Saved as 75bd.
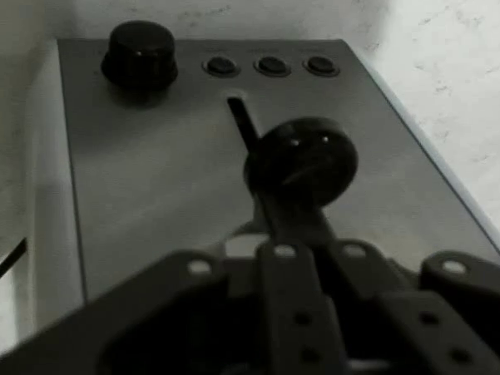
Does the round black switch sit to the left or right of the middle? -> left
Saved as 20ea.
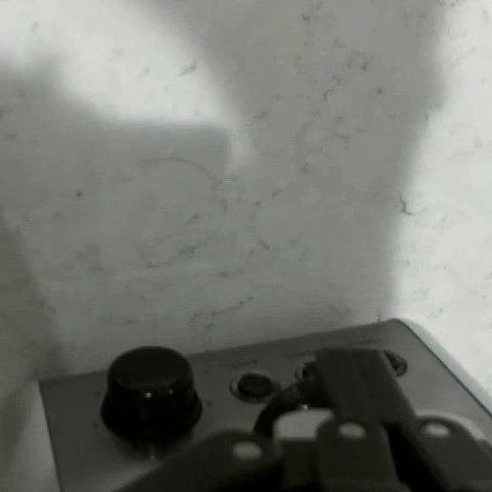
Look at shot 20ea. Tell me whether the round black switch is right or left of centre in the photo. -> left
